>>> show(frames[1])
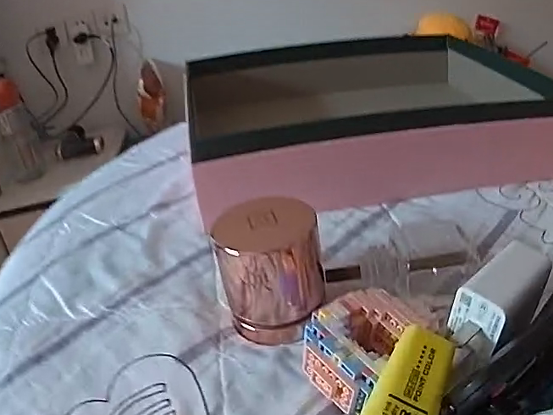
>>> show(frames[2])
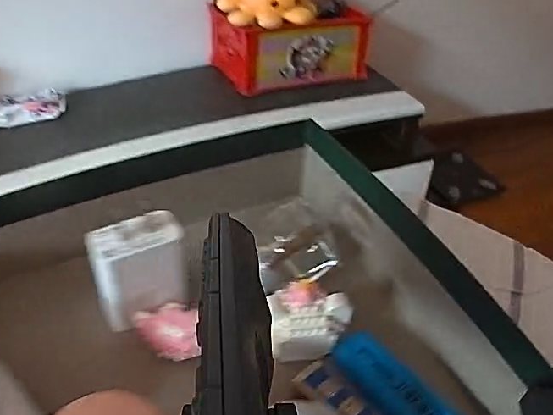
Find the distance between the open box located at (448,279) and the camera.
About 9 inches
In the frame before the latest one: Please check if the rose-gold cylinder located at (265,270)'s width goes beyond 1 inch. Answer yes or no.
Yes
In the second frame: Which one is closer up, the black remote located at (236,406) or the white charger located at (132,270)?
The black remote
